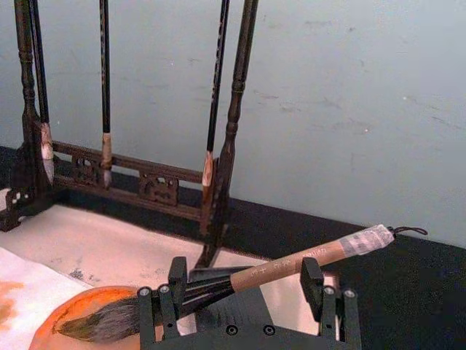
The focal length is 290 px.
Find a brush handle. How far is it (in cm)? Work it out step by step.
Position in the image: (376, 237)
Edge pixels: (232, 286), (391, 232)
Size in pixels = sqrt((391 - 232)^2 + (286 - 232)^2) = 168 px
Actual size: about 11.5 cm
Depth = focal length * actual size / size in pixels = 290 * 11.5 / 168 = 19.9 cm
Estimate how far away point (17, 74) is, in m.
0.545
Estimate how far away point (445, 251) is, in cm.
42.5
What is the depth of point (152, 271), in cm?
31.9
